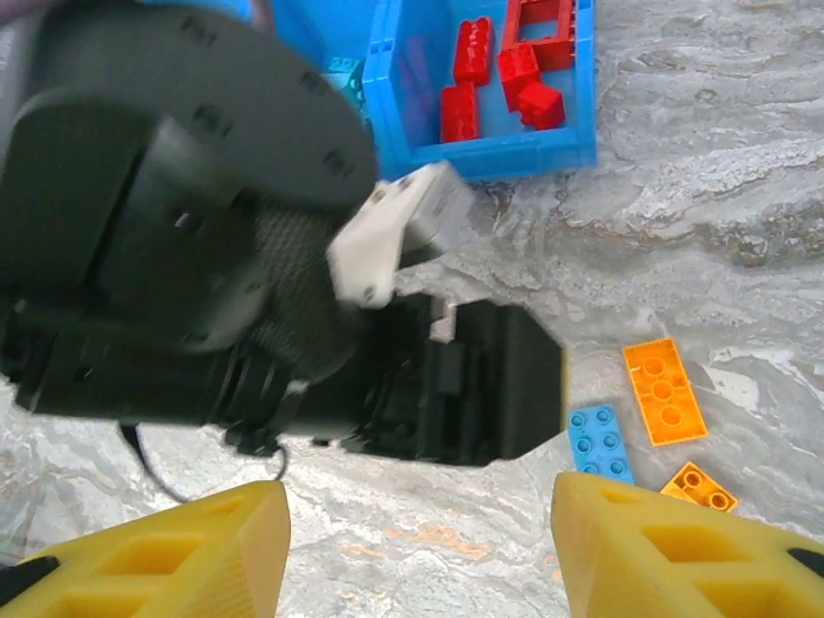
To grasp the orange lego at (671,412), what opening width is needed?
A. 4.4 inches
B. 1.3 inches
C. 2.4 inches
B
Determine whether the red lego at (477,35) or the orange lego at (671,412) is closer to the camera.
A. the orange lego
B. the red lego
A
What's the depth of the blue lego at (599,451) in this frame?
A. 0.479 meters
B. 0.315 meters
B
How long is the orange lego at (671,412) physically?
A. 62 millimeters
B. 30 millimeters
A
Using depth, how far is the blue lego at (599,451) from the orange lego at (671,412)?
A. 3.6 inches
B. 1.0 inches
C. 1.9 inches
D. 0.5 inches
C
